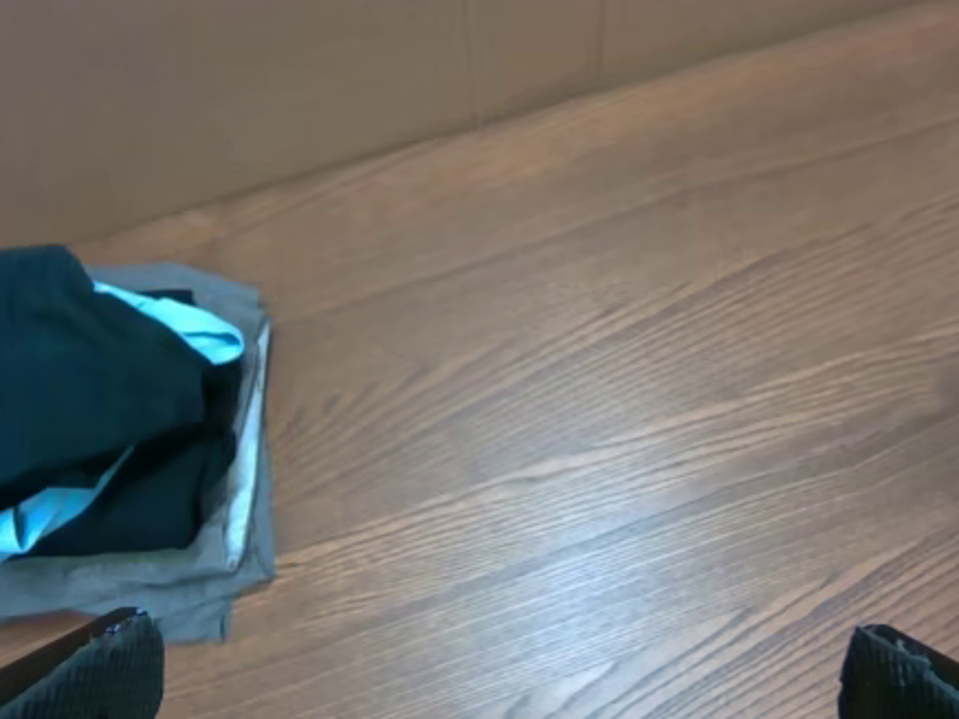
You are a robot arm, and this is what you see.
State the lateral offset of the dark fabric at 12,374 with respect to the gripper tips. Answer in a sentence. The TCP must translate sideways to align with the dark fabric at 12,374, by 295 millimeters left.
In the direction the gripper is pointing, how far off is the dark fabric at 12,374? Answer in a sentence. Counting only the direction the gripper points, the dark fabric at 12,374 is ahead of the jaw tips by 313 millimeters.
